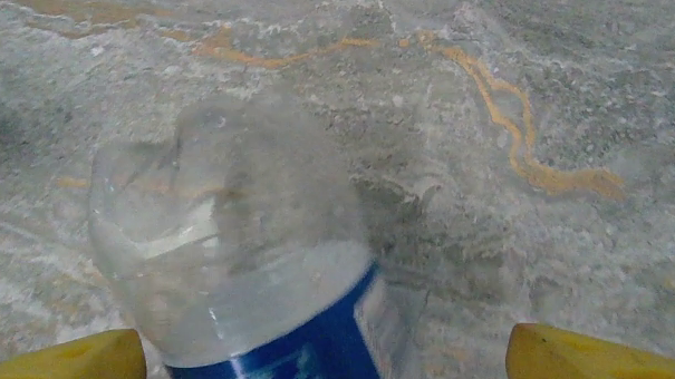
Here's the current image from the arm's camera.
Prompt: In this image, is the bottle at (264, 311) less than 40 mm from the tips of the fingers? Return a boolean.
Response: True

